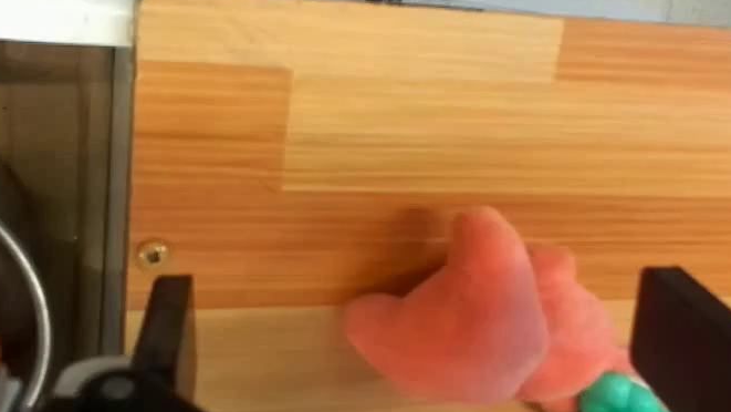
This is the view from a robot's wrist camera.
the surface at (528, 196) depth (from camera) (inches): 8.6
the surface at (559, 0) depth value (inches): 12.6
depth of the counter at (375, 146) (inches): 7.9
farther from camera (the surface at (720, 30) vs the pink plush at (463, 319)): surface at (720, 30)
